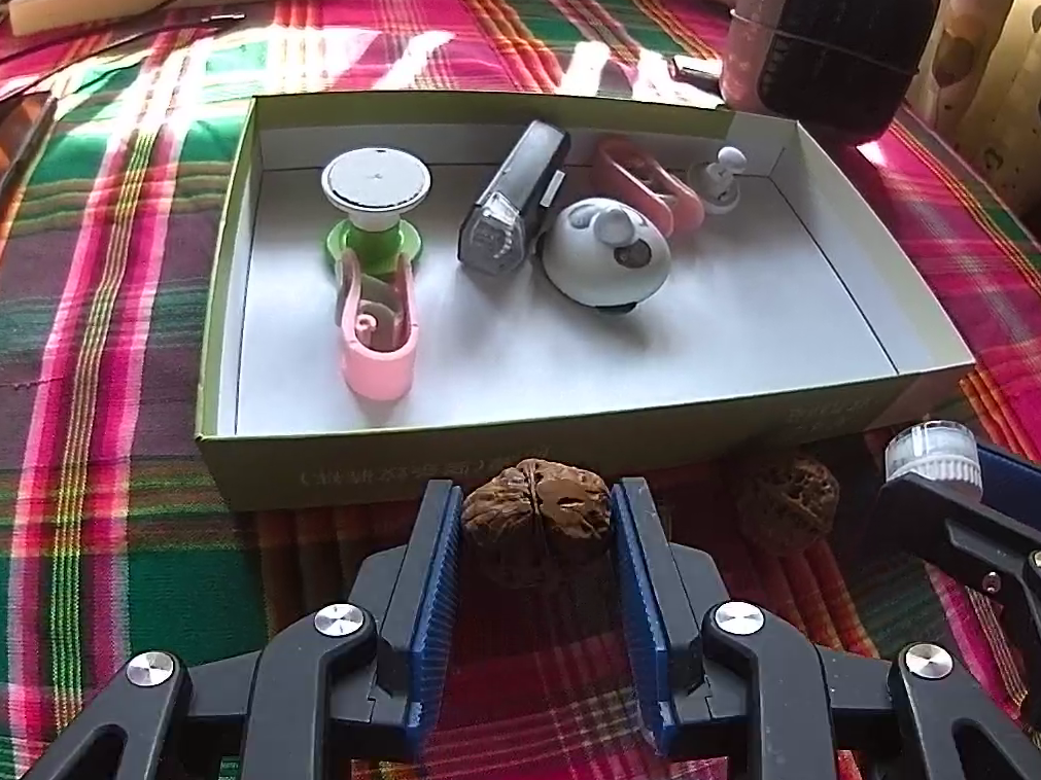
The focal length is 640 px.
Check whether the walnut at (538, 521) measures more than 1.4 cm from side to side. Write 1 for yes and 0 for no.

1

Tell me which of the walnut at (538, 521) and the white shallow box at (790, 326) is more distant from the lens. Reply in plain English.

The white shallow box lies farther out.

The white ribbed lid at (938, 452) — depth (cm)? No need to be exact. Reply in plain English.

13 cm, roughly.

